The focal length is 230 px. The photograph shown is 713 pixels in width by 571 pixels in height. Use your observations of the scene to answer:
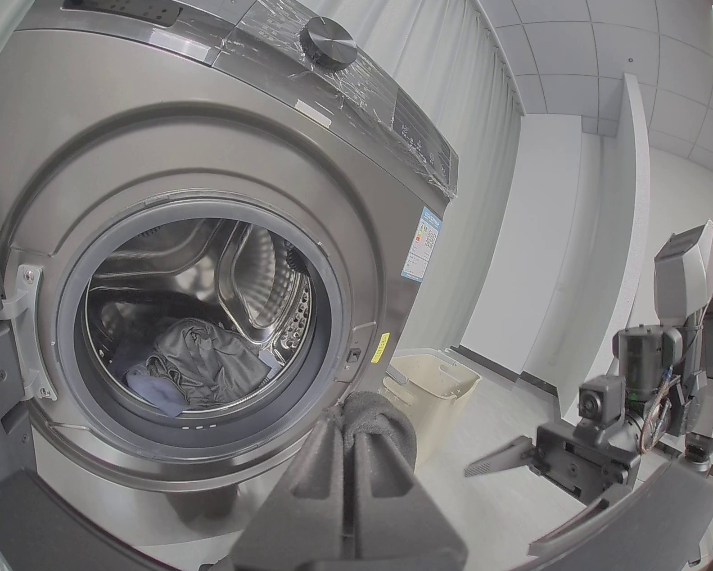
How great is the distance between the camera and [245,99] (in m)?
0.147

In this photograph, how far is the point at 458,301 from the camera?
1950 millimetres

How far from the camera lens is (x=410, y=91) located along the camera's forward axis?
0.900 m

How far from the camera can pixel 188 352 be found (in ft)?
1.082

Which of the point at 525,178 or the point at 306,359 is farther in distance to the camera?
the point at 525,178

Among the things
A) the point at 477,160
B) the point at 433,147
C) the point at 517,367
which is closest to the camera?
the point at 433,147

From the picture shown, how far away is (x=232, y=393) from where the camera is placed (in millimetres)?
400

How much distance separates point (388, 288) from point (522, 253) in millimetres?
2430

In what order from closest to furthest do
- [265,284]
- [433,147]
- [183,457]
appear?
[183,457], [433,147], [265,284]

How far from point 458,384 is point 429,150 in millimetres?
850

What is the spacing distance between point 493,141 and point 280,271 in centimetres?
210.6

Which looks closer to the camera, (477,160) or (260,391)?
(260,391)

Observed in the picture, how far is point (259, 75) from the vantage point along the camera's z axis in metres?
0.144

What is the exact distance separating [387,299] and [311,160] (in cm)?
22.1

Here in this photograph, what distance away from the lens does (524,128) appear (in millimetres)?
2139

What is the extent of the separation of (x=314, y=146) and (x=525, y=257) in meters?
2.576

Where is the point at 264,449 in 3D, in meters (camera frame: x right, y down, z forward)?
(-0.135, 0.247, 0.291)

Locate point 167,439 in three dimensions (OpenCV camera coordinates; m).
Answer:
(-0.234, 0.195, 0.206)

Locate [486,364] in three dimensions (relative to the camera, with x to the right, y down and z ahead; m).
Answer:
(1.370, 0.820, 2.216)

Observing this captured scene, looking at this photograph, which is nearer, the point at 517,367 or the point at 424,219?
the point at 424,219

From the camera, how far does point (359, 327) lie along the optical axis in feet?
1.113

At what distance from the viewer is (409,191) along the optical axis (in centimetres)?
30.4
